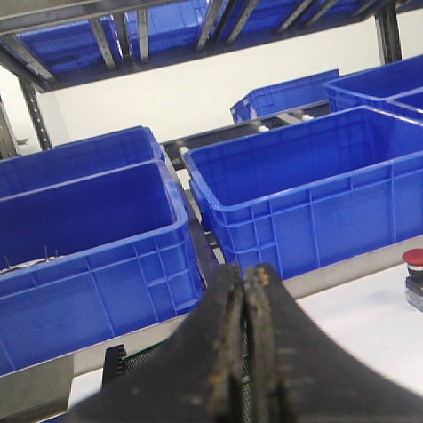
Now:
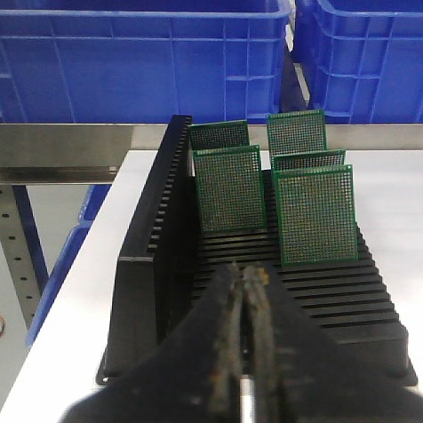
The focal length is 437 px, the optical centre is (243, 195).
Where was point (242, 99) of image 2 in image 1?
[167, 295]
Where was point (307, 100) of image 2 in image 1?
hidden
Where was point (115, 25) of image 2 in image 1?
[37, 276]
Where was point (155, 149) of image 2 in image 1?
[99, 368]
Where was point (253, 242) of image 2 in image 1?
out of view
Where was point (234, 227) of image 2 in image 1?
out of view
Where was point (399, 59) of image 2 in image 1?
[286, 226]
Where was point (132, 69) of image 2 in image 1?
[61, 306]
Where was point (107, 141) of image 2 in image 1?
[51, 376]
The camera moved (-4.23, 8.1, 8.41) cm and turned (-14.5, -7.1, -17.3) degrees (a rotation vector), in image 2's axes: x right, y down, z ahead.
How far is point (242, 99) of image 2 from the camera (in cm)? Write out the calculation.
Same point in image 1: (167, 295)
Lens distortion: small
Without the rotation = (167, 295) rotated by (14.5, 7.1, 17.3) degrees = (213, 166)
Shift in y = 166 - 99 = 67 px
Pixels from centre = 166 - 195 = -29 px
Depth = (focal length * move down - pixels from centre * move ahead) / shift = (437 * 8.1 - (-29) * 8.41) / 67 = (3539.7 - (-243.89)) / 67 = 3783.59 / 67 = 56.5 cm
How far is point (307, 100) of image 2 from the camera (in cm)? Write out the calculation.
Same point in image 1: hidden, so can't triangulate
Estimated depth ≈ 62.7 cm
